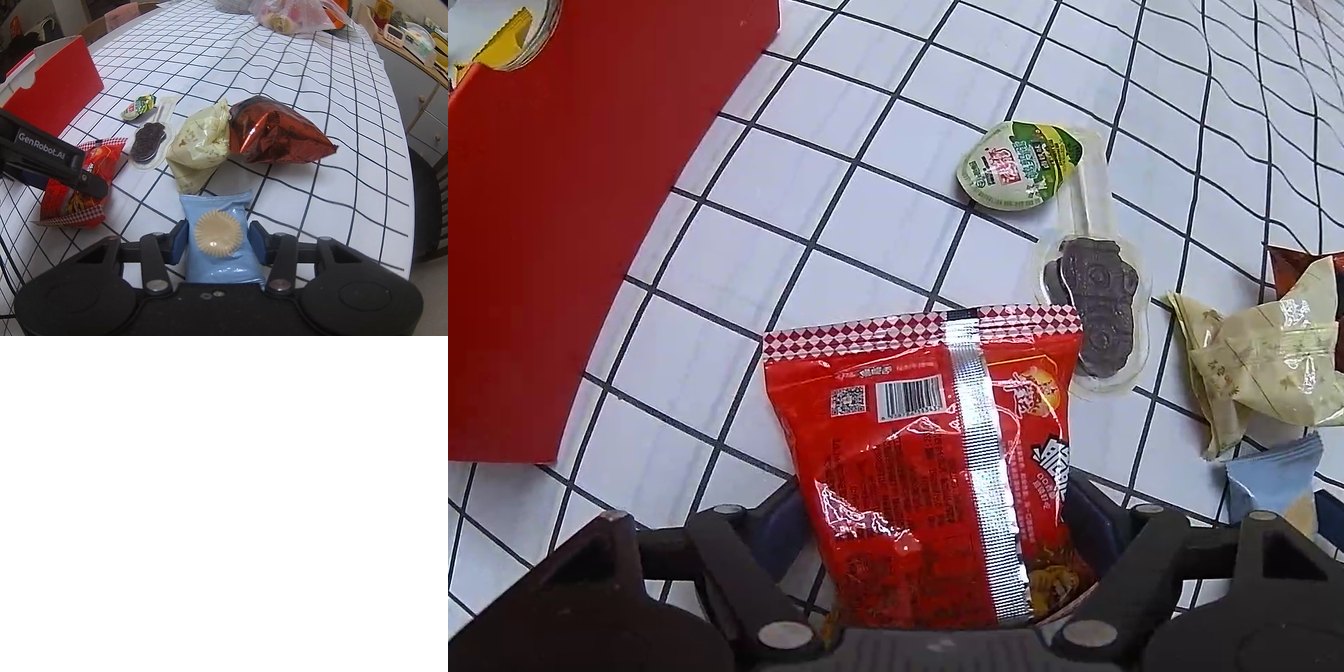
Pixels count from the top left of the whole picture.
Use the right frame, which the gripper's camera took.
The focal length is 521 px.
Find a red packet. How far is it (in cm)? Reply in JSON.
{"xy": [922, 451], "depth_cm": 12.9}
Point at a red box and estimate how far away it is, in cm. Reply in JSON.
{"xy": [562, 208], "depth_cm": 11.2}
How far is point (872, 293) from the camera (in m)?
0.18
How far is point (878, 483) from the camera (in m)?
0.13
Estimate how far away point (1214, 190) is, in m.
0.22
